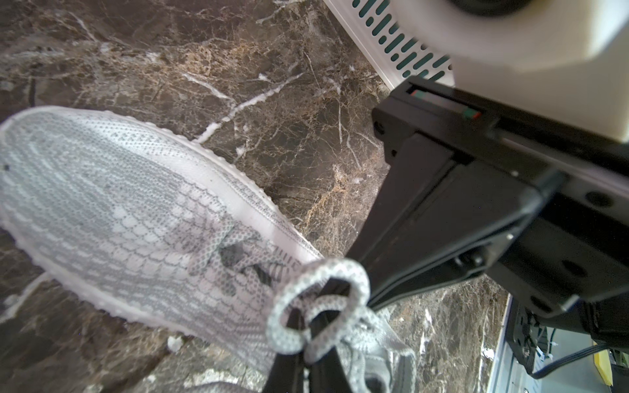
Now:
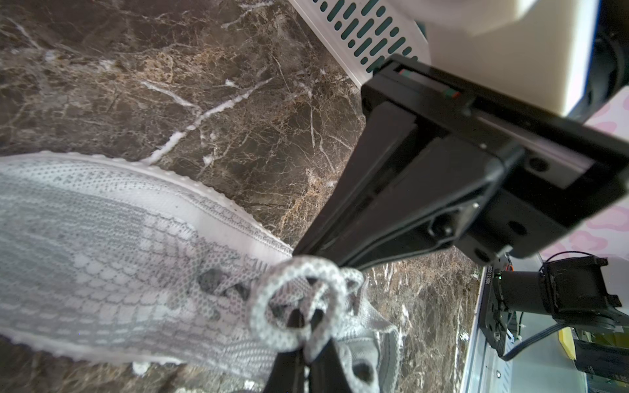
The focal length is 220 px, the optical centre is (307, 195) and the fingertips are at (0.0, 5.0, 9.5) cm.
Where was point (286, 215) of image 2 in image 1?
[312, 210]
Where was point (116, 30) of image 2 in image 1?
[161, 24]
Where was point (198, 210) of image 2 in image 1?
[229, 188]
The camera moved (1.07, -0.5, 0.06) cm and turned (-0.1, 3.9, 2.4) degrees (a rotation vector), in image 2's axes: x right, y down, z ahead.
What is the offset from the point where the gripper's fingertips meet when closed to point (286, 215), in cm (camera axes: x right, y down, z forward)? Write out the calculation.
Match in image 1: (312, 210)
Lens distortion: small
Corrected for the turn = (312, 210) rotated by (0.1, -3.9, -2.4) degrees = (298, 210)
Disparity in x = 298 - 286 = 12 px
Pixels from centre = 298 - 307 = -9 px
Depth = (focal length · move right - pixels from centre · move ahead) / disparity = (220 · 1.07 - (-9) · 0.06) / 12 = (235.4 - (-0.54)) / 12 = 235.94 / 12 = 19.7 cm
Right of the camera = (x - centre x) · depth / focal length = (286 - 307) · 19.7 / 220 = -1.9 cm
Down from the camera = (y - centre y) · depth / focal length = (215 - 195) · 19.7 / 220 = 1.8 cm
From the fingertips = (right, down, depth) - fingertips = (-1.9, 1.8, 19.7) - (0.0, 5.0, 9.5) = (-1.9, -3.2, 10.2) cm
Between the fingers? no
